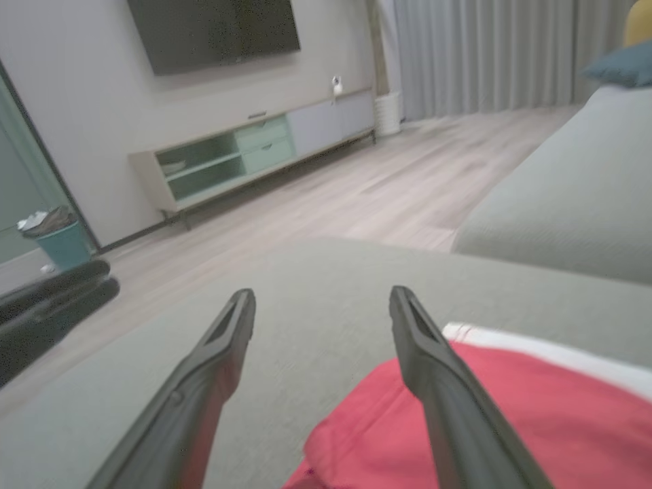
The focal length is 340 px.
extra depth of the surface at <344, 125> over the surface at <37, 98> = 3.8 ft.
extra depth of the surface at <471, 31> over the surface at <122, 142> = 4.2 ft.
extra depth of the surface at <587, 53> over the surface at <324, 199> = 2.6 ft.
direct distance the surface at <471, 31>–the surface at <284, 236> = 10.0 ft.
